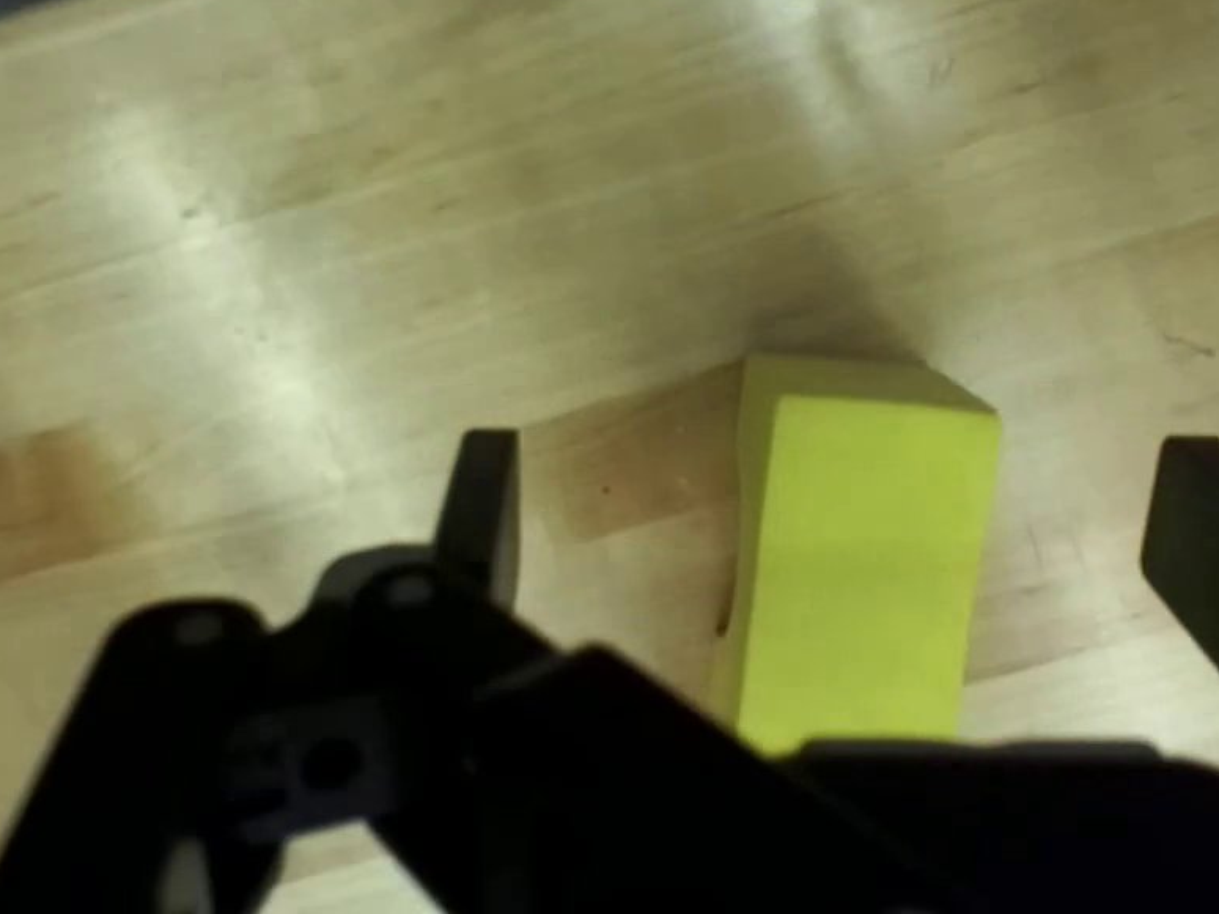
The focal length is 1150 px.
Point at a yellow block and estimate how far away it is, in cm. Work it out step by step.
Location: (865, 439)
Endpoints: (740, 549), (977, 573)
Size in pixels = √((977 - 740)² + (573 - 549)²) = 238 px
Real size ≈ 3.8 cm
Distance from the camera = focal length · real size / size in pixels = 1150 · 3.8 / 238 = 18.4 cm
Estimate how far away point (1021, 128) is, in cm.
21.1
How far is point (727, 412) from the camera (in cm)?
22.0
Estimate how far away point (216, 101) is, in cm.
20.7
